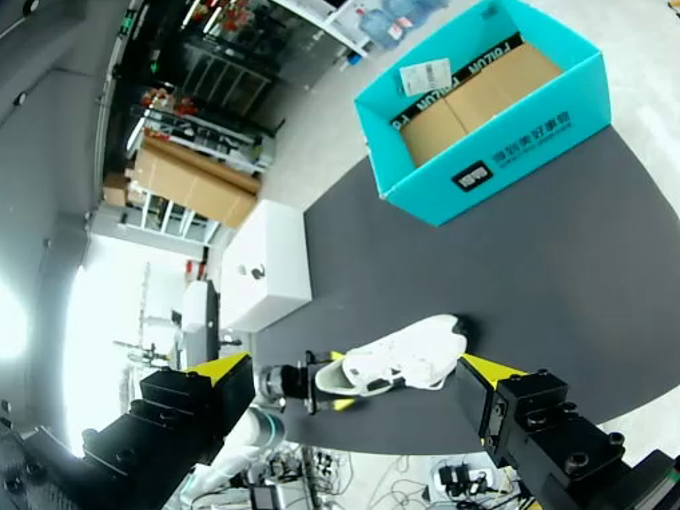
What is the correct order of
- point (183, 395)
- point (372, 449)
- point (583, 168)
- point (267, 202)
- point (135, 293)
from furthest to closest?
1. point (135, 293)
2. point (267, 202)
3. point (372, 449)
4. point (583, 168)
5. point (183, 395)

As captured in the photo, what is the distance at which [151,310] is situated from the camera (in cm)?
391.7

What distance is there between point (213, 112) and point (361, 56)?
209.1 cm

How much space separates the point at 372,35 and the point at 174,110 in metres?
2.497

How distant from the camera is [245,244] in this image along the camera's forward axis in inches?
37.26

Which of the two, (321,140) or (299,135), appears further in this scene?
(299,135)

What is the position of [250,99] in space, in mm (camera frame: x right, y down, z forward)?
(-1558, -2647, 4144)

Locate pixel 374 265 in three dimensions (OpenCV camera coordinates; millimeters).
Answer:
(75, 22, 614)

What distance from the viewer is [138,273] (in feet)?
13.136

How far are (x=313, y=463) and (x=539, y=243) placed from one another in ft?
6.877

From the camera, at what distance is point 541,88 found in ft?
0.763

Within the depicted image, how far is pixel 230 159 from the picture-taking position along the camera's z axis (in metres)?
3.341

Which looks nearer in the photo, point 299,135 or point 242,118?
point 299,135

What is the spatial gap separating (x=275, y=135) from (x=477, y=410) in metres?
4.099

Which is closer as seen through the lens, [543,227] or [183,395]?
[183,395]

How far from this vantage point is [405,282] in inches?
21.25

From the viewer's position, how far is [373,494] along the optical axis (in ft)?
4.095

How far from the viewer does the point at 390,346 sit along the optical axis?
0.435 metres

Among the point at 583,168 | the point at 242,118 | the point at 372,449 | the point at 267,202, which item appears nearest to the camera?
the point at 583,168

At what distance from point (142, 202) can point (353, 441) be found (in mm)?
5037

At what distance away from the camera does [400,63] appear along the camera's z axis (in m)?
0.463

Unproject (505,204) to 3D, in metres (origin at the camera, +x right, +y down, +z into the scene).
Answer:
(0.273, -0.084, 0.406)

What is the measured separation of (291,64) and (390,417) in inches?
149.07
